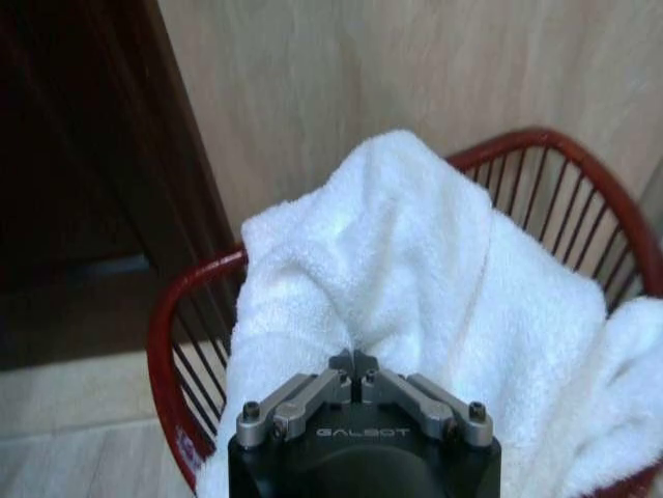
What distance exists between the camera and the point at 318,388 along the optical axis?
0.518 feet

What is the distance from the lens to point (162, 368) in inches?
9.48
